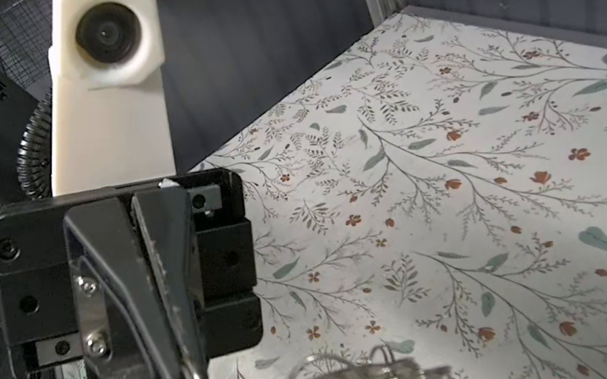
Input: Which object has the greater depth, the spot at pixel column 22, row 292 or the spot at pixel column 454, row 302?
1: the spot at pixel column 454, row 302
2: the spot at pixel column 22, row 292
Output: 1: the spot at pixel column 454, row 302
Input: Can you tell me which is farther away, the spot at pixel column 533, row 361 or the spot at pixel column 482, row 94?
1: the spot at pixel column 482, row 94
2: the spot at pixel column 533, row 361
Output: 1: the spot at pixel column 482, row 94
Input: If I'm looking through this camera, how far away is the spot at pixel column 595, row 12?
1: 68 centimeters
2: 143 centimeters
3: 15 centimeters
4: 32 centimeters
Output: 1: 68 centimeters
